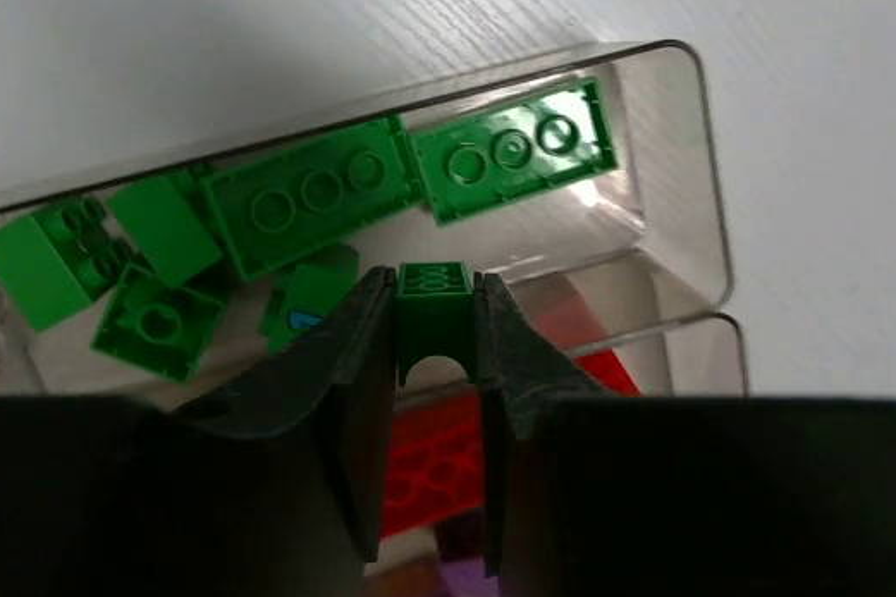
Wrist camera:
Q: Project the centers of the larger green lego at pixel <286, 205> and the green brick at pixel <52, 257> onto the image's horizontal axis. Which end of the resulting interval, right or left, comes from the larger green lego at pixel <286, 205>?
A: right
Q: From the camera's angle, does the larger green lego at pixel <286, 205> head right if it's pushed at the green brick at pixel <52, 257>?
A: no
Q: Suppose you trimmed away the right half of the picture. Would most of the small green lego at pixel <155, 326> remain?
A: yes
